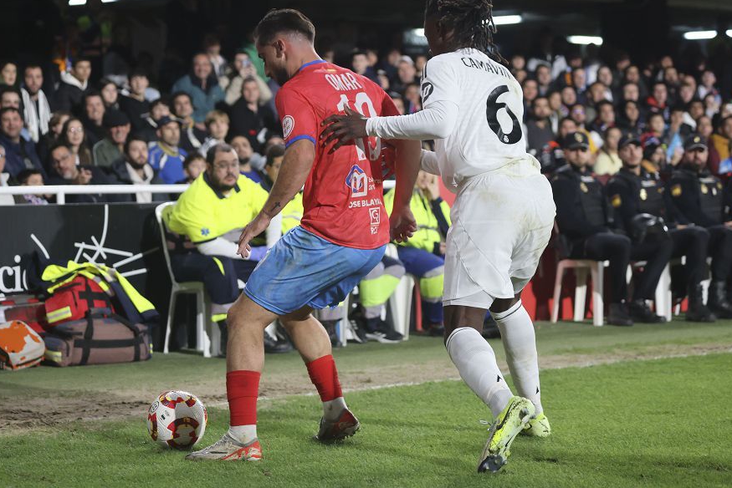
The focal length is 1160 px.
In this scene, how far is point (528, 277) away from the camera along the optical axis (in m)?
5.39

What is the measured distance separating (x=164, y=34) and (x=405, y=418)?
11.7 meters

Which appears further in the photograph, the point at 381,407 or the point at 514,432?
the point at 381,407

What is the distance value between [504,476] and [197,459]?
1.38 meters

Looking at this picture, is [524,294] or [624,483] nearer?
[624,483]

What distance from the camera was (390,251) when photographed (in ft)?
33.6

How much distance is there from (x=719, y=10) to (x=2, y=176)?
55.1 ft

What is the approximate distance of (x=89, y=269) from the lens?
9.03 m

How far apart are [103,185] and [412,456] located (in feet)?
18.9

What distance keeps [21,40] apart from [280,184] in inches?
372

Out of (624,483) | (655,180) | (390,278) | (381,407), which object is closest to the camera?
(624,483)

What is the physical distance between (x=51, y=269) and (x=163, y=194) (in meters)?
2.30

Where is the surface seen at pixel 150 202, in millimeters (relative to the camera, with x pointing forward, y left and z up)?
(9835, 1826, 350)

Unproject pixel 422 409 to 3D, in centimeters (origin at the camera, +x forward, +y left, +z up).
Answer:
(647, -31, -92)

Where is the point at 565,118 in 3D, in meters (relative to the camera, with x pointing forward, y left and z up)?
(14.78, -2.54, 1.60)

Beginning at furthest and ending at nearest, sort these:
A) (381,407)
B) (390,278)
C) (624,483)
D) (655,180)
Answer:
(655,180) → (390,278) → (381,407) → (624,483)

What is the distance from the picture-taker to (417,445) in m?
5.47

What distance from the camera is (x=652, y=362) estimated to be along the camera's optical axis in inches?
326

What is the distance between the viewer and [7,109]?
10.9m

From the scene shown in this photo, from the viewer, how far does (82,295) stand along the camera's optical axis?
29.1 ft

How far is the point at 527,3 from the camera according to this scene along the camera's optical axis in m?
21.3

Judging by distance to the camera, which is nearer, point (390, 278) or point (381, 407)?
point (381, 407)

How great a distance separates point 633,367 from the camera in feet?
26.4
